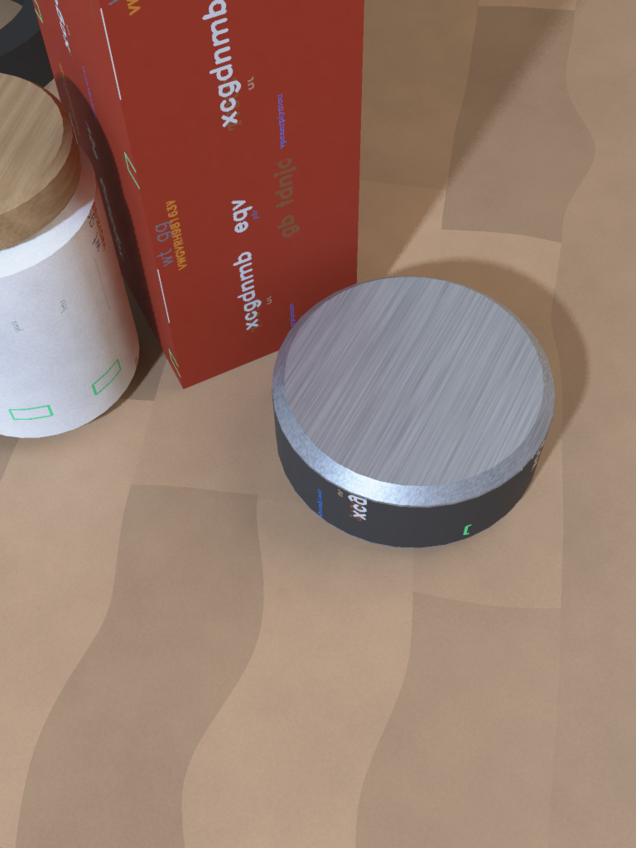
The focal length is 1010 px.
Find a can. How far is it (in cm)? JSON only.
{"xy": [411, 410], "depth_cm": 29.3}
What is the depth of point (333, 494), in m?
0.290
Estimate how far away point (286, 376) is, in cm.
30.0
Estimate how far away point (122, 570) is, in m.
0.305
